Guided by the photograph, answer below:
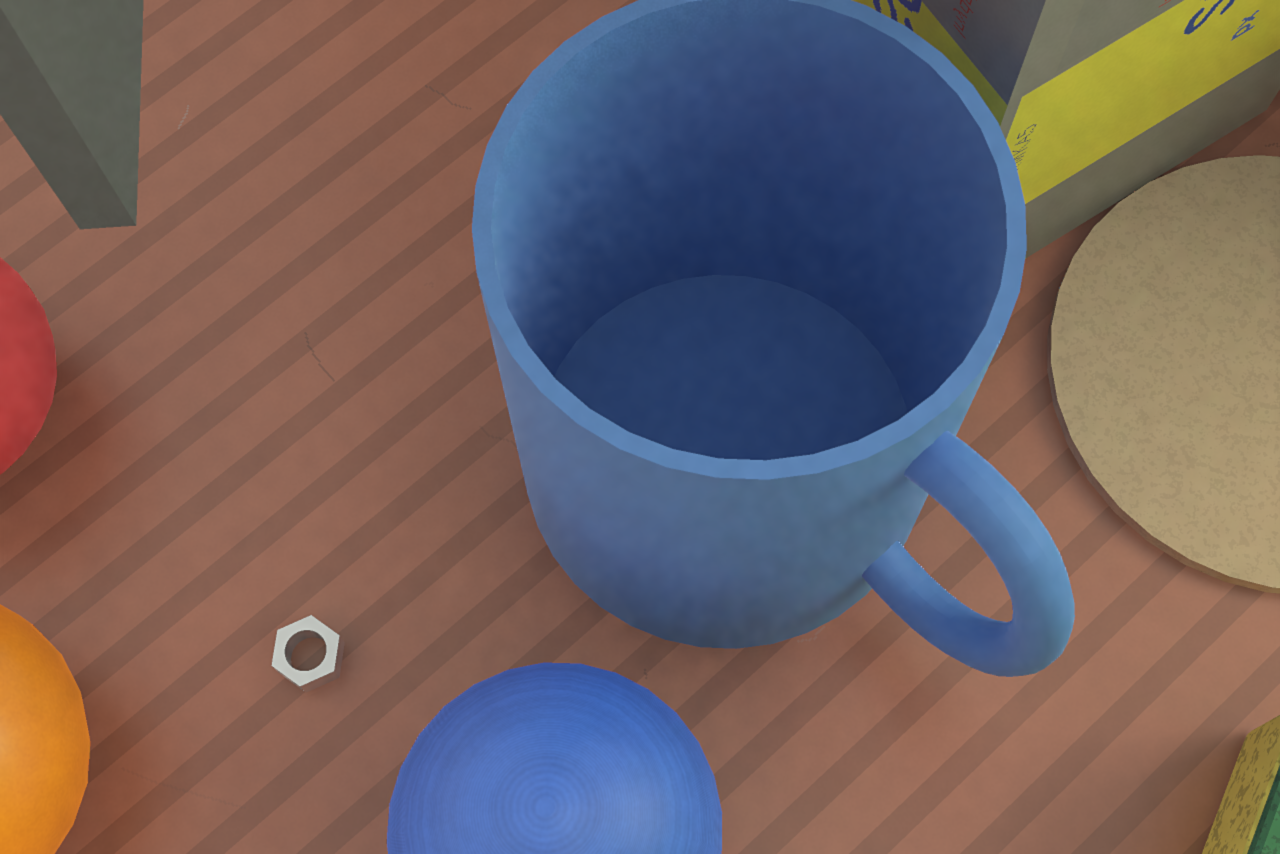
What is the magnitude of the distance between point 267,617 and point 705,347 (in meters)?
0.11

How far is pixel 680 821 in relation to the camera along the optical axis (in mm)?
301

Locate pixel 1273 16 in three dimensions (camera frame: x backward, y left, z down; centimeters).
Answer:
(-34.7, -12.6, -8.1)

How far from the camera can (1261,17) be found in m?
0.34

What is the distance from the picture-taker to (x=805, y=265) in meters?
0.37

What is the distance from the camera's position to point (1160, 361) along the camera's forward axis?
1.245 feet

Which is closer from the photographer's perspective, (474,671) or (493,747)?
(493,747)

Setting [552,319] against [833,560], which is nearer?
[833,560]

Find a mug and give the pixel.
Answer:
(760, 320)

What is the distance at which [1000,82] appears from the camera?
0.984ft

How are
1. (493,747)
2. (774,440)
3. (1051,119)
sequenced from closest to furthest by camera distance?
(493,747)
(1051,119)
(774,440)

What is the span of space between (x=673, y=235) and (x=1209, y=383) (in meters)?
0.12

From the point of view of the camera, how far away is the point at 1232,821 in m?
0.33

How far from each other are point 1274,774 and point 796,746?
9.1 centimetres

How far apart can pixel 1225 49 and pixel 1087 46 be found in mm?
62

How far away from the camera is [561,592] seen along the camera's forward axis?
368mm

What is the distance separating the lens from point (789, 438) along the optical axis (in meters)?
0.37

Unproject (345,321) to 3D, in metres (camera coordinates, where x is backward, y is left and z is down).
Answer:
(-0.389, 0.065, -0.023)
